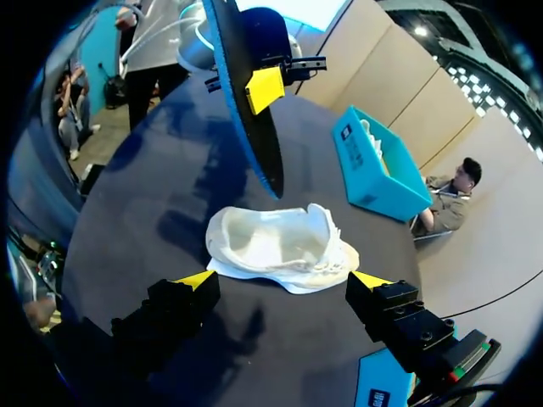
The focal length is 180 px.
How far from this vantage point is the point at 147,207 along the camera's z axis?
266 millimetres

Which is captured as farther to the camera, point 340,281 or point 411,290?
point 340,281

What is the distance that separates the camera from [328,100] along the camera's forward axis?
189.7 cm

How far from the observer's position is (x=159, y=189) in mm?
293

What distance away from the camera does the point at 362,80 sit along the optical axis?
1.588 m

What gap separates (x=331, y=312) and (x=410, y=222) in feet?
3.887

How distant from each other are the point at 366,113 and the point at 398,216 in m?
2.024

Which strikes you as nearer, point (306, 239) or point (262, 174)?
point (262, 174)

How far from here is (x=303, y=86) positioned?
1.581m

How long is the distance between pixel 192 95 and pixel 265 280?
0.622 meters

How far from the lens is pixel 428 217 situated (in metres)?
0.941

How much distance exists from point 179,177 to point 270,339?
1.162ft

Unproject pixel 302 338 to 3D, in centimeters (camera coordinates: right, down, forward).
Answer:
(3.4, 23.5, 25.9)

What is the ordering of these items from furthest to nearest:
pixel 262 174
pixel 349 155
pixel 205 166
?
1. pixel 349 155
2. pixel 205 166
3. pixel 262 174

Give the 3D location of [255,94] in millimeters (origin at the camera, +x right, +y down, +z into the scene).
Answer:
(-18, -73, 97)

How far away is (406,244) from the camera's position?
0.511 metres

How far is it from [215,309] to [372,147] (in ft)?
1.689

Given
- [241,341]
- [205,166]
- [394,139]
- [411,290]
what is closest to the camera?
[411,290]

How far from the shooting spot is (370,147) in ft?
1.406

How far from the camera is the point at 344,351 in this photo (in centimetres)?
26.6

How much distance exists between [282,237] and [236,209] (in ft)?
0.278

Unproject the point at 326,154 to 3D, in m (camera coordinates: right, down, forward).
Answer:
(0.140, -0.176, 0.558)
